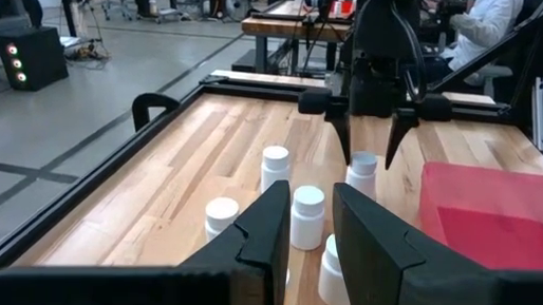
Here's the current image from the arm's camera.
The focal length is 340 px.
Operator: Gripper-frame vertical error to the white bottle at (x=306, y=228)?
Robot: 0.17 metres down
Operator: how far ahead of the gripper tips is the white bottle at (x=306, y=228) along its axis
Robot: 0.24 metres
